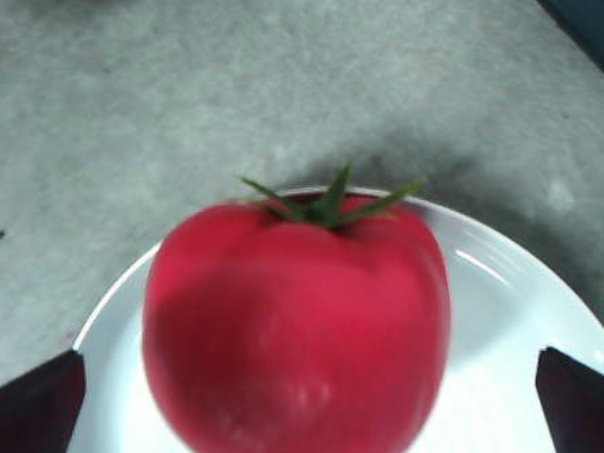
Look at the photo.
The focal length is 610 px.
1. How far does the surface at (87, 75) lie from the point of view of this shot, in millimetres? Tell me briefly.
Looks like 204 mm.
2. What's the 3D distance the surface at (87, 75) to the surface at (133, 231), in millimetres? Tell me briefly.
Best guess: 54 mm.
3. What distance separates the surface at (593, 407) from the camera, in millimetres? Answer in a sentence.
It's roughly 100 mm from the lens.
